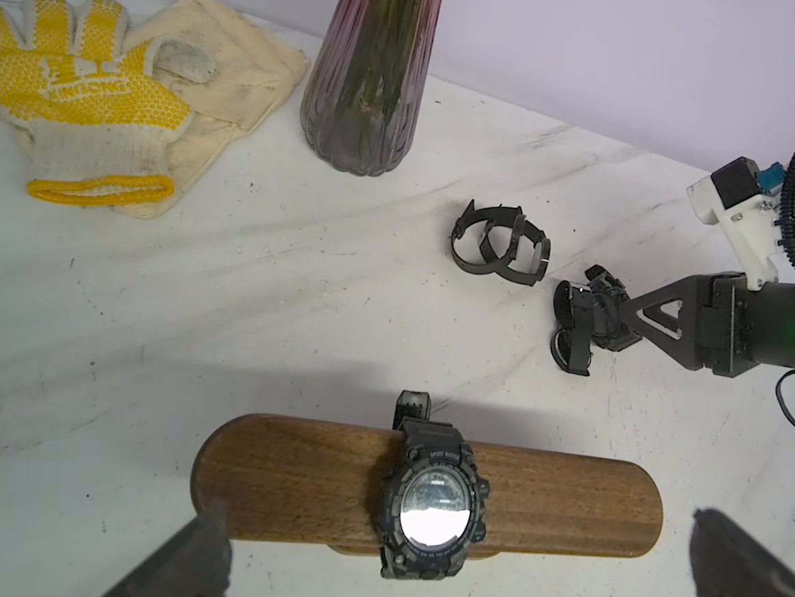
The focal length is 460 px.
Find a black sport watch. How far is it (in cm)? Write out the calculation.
Position in the image: (432, 499)
Opposite edges: (383, 483), (489, 492)
Size in pixels = √((489 - 383)² + (492 - 483)²) = 106 px
Real size ≈ 5.1 cm
Distance from the camera = focal length × real size / size in pixels = 460 × 5.1 / 106 = 22.1 cm
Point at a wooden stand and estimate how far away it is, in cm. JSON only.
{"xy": [295, 473], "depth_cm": 20.7}
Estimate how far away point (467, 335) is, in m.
0.392
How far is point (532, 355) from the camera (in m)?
0.409
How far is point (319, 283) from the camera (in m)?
0.358
